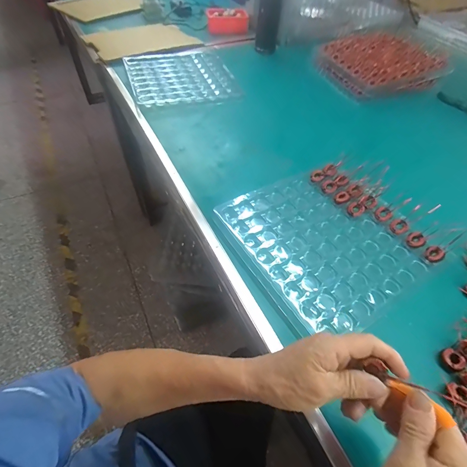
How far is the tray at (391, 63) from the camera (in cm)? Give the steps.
Opposite edges: (323, 73), (445, 54)
True size: about 37.2 cm
Size in pixels = sqrt((445 - 323)^2 + (73 - 54)^2) = 123 px
Focal length: about 290 px
Distance from the camera = focal length * true size / size in pixels = 290 * 37.2 / 123 = 87.7 cm
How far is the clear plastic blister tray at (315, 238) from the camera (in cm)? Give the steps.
Opposite edges: (248, 192), (367, 327)
True size: about 30.1 cm
Size in pixels = sqrt((367 - 248)^2 + (327 - 192)^2) = 180 px
Distance from the camera = focal length * true size / size in pixels = 290 * 30.1 / 180 = 48.5 cm
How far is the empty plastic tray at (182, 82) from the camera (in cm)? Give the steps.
Opposite edges: (128, 82), (232, 74)
True size: about 30.0 cm
Size in pixels = sqrt((232 - 128)^2 + (82 - 74)^2) = 104 px
Distance from the camera = focal length * true size / size in pixels = 290 * 30.0 / 104 = 83.7 cm
